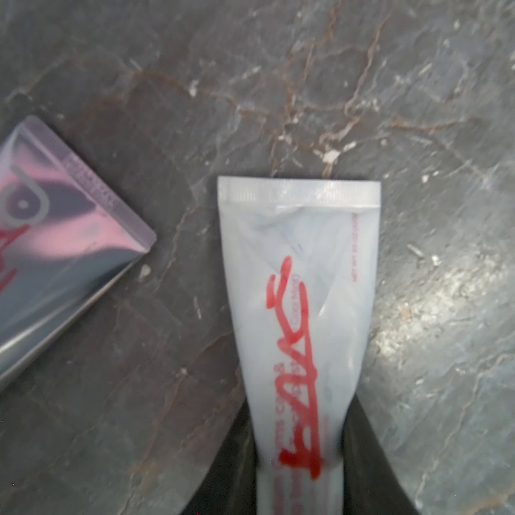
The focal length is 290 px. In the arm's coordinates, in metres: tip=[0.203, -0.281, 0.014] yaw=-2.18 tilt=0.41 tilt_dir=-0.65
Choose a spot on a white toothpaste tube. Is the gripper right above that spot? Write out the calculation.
White toothpaste tube: pixel (297, 268)
Spot straight below the gripper: (297, 414)
Gap right in the picture ~ 0.000 m
Gap up in the picture ~ 0.047 m
Picture right, in the arm's axes = (cos(yaw), sin(yaw)) = (cos(-2.18), sin(-2.18)) = (-0.572, -0.820)
Picture up, in the arm's axes = (-sin(yaw), cos(yaw)) = (0.820, -0.572)
Move = gap right * picture right + gap up * picture up = 0.000 * (-0.572, -0.820) + 0.047 * (0.820, -0.572) = (0.039, -0.027) m
New position = tip + move = (0.203, -0.281) + (0.039, -0.027) = (0.242, -0.308) m
Length of the move = sqrt(0.039**2 + (-0.027)**2) = 0.047 m
Lined up (within 0.02 m)? 0.047 >= 0.02, so no
